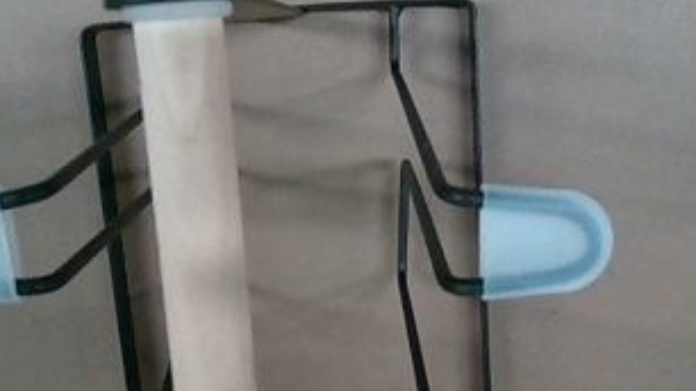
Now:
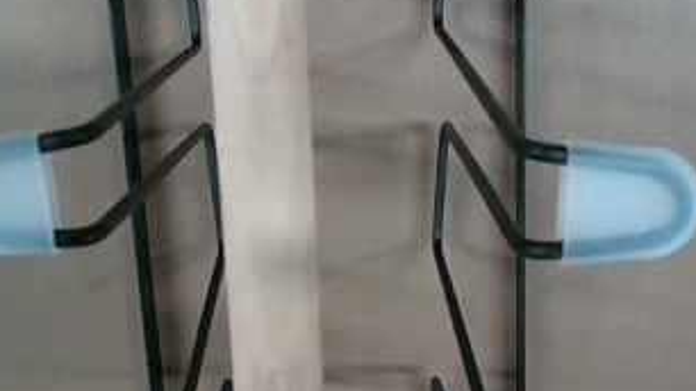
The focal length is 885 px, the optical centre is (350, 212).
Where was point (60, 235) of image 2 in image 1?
[21, 284]
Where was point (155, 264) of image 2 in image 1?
[134, 301]
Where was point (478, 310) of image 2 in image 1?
[446, 339]
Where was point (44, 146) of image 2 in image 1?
[4, 203]
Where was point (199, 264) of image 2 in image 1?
hidden
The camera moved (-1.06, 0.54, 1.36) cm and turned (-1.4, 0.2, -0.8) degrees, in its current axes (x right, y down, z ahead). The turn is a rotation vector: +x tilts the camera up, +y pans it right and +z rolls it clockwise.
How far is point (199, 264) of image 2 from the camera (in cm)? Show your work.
Match in image 1: hidden, so can't triangulate
Depth ≈ 30.8 cm
